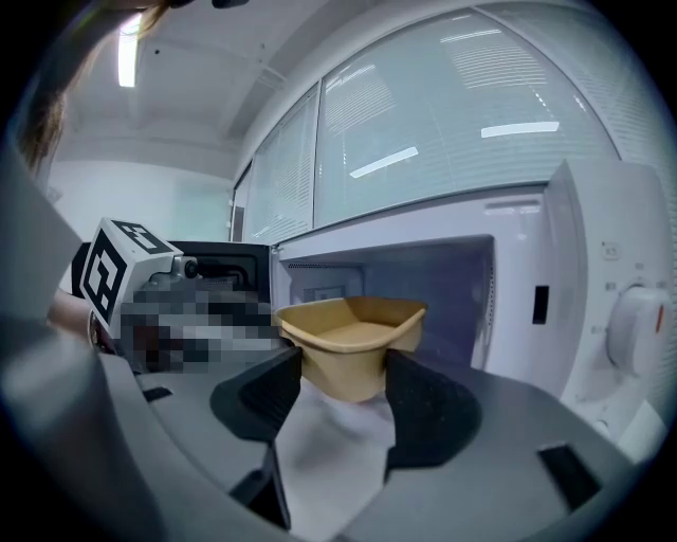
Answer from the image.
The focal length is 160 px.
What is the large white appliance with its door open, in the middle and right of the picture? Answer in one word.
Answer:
Microwave
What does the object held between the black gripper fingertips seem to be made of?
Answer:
It seems to be made of brown paper or cardboard.
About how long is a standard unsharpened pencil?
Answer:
A standard unsharpened pencil is about 19 centimetres (7.5 inches) long.
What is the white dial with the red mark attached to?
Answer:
The microwave's control panel
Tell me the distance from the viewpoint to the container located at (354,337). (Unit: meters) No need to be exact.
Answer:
Maybe 0.15 m.
